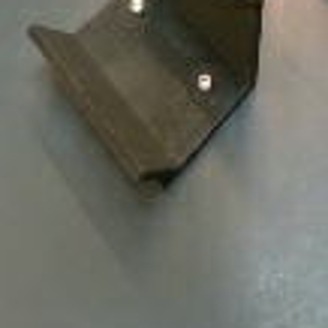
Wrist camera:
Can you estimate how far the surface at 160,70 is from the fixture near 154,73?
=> 0.005 metres
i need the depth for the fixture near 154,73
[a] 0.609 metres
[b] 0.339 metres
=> [b]
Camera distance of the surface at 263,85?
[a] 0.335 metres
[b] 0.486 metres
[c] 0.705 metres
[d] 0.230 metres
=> [a]
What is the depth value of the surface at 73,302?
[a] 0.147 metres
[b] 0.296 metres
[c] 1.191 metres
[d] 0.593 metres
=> [b]
